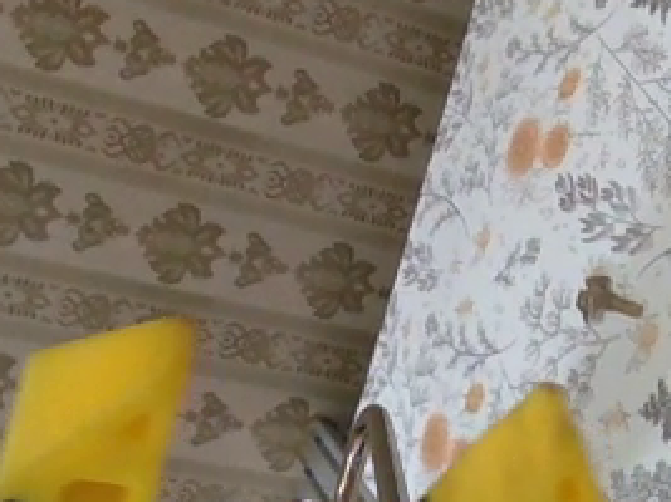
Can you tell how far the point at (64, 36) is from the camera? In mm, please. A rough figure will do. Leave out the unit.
753
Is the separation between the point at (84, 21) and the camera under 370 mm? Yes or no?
no
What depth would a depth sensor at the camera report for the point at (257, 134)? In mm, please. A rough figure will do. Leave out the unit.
810
